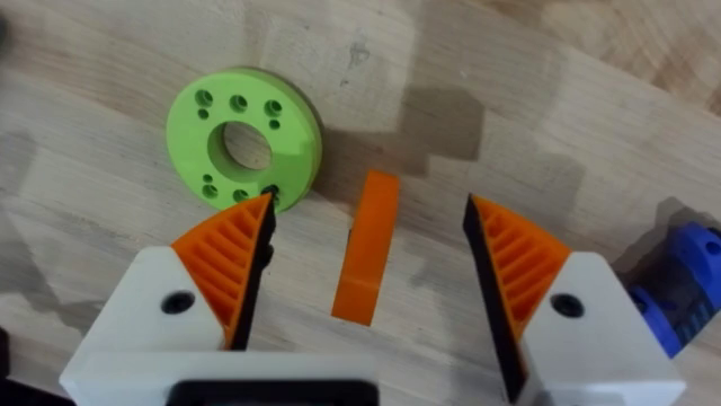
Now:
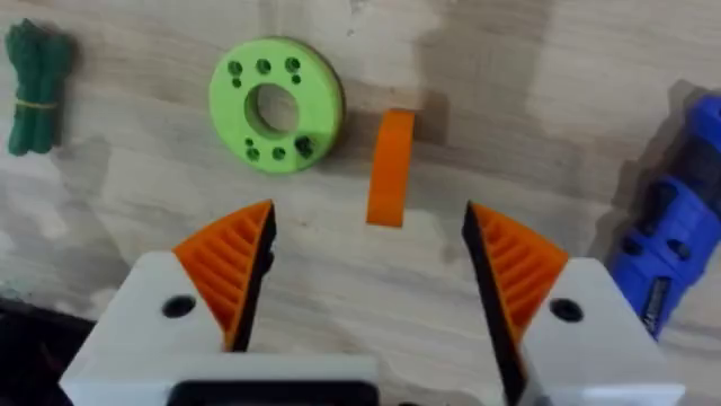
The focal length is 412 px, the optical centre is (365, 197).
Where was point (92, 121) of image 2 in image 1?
[16, 113]
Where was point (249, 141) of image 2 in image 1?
[208, 177]
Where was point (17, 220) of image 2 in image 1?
out of view
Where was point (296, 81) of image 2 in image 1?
[274, 126]
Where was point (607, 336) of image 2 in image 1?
on the gripper
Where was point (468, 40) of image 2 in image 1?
[471, 116]
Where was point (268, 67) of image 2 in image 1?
[244, 104]
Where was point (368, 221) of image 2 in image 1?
[334, 315]
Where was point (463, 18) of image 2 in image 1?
[471, 93]
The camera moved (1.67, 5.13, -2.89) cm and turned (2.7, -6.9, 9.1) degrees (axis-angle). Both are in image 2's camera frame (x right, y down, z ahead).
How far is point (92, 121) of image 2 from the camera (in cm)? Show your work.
In image 1: (16, 113)
Lens distortion: small
With the camera's turn undone = (16, 113) rotated by (-2.7, 6.9, -9.1) degrees = (89, 187)
Disparity in y = 187 - 121 = 66 px
Pixels from centre = 187 - 197 = -10 px
Depth = (focal length * move down - pixels from centre * move ahead) / disparity = (412 * 5.13 - (-10) * (-2.89)) / 66 = (2113.56 - 28.9) / 66 = 2084.66 / 66 = 31.6 cm
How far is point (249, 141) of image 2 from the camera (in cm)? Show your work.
In image 1: (208, 177)
Lens distortion: small
With the camera's turn undone = (208, 177) rotated by (-2.7, 6.9, -9.1) degrees = (263, 217)
Disparity in y = 217 - 141 = 76 px
Pixels from centre = 217 - 197 = 20 px
Depth = (focal length * move down - pixels from centre * move ahead) / disparity = (412 * 5.13 - 20 * (-2.89)) / 76 = (2113.56 - (-57.8)) / 76 = 2171.36 / 76 = 28.6 cm
